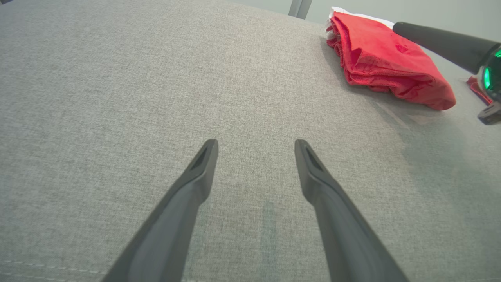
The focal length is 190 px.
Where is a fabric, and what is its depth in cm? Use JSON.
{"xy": [386, 64], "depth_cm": 20.6}
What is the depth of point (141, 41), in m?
0.213
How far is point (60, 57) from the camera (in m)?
0.178
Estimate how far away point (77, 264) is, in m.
0.104
